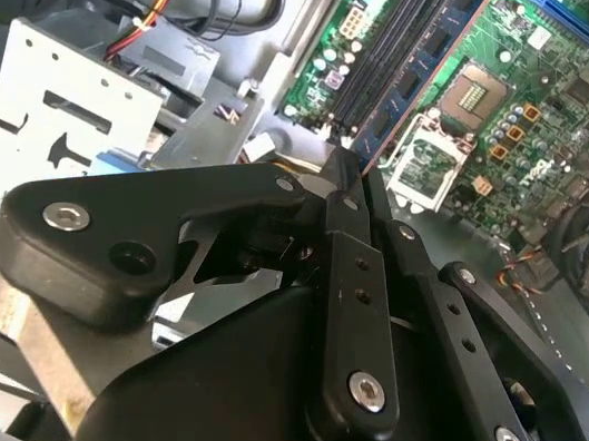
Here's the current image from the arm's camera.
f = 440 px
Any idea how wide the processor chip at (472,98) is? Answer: 0.038 m
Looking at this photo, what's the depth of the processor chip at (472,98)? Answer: 0.330 m
